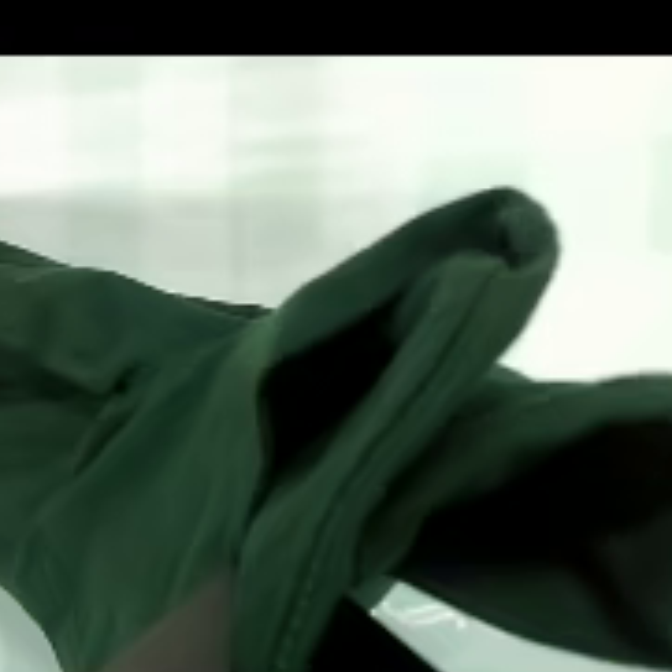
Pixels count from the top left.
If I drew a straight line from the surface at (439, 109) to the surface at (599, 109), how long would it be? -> 0.054 meters
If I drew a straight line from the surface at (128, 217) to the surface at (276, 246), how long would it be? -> 0.069 meters
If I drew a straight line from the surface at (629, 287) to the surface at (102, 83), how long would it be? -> 0.226 meters
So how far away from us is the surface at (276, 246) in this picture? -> 0.342 meters
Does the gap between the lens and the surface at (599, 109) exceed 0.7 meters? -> nope
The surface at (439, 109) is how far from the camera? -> 0.323 meters
